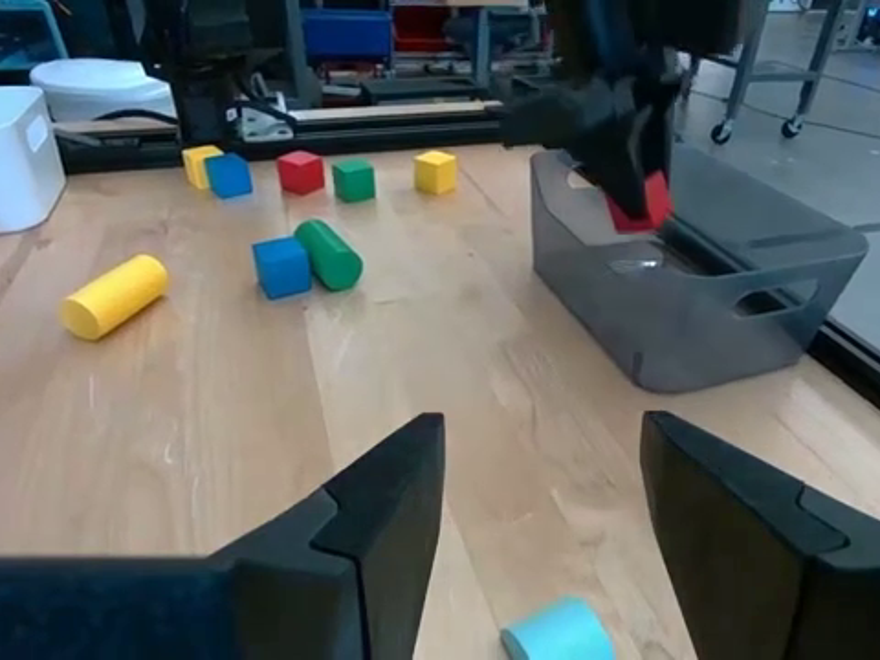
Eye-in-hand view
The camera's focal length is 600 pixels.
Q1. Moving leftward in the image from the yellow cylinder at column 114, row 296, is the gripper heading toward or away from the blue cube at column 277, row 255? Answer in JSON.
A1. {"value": "away from"}

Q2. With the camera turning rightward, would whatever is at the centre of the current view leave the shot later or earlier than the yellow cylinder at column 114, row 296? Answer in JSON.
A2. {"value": "later"}

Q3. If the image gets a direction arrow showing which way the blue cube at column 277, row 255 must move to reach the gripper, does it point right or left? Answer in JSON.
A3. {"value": "right"}

